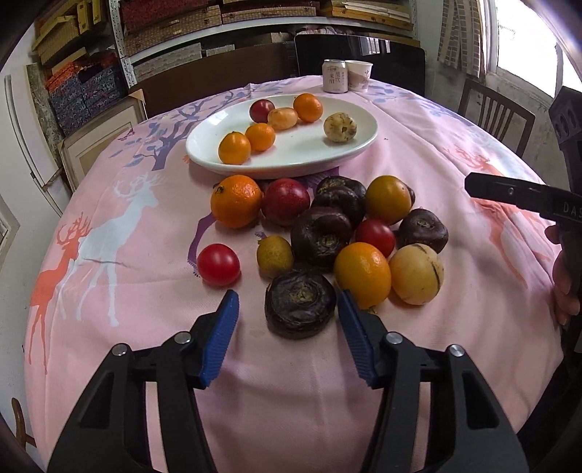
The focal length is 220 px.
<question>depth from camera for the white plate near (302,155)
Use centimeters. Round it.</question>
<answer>25 cm</answer>
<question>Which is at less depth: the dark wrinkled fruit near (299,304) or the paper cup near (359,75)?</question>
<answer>the dark wrinkled fruit</answer>
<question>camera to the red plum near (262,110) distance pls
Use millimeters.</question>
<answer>303 mm</answer>
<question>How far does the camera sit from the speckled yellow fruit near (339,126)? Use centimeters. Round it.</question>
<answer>24 cm</answer>
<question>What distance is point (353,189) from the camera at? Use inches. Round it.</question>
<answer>7 in</answer>
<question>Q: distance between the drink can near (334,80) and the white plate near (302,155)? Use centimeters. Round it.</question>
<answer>36 cm</answer>
